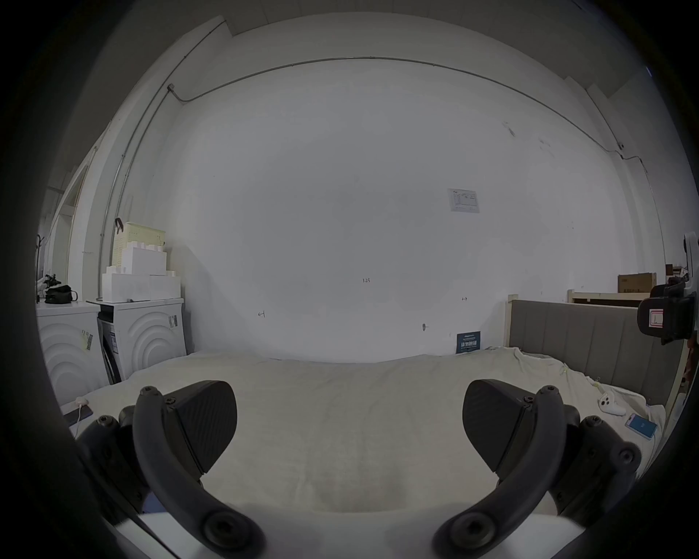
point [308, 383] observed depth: 80 cm
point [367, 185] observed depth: 118 cm
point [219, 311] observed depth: 120 cm
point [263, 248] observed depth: 120 cm
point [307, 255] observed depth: 118 cm
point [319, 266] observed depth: 118 cm
